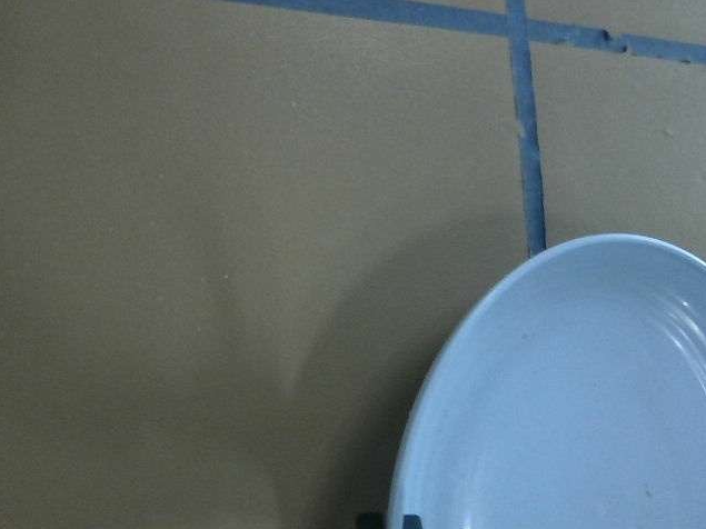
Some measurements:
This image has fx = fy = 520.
Prompt: At what distance from the camera does the spot at (690, 210) appear, in cm? Number only.
Response: 24.0

Prompt: From the camera's point of view, is the spot at (322, 76) or the spot at (632, 132) farther away?
Response: spot at (632, 132)

Prompt: I want to know how far the spot at (199, 320) is from the camera. In cm, please. Number only.
Response: 16.4

Prompt: Determine the distance from the spot at (322, 76) to the spot at (518, 203). In cm, please. Number only.
Response: 9.1

Prompt: Find the depth of the spot at (62, 277). In cm, please. Number only.
Response: 15.2

Prompt: what depth is the spot at (89, 416) at
In cm, please. Number only.
Response: 15.1

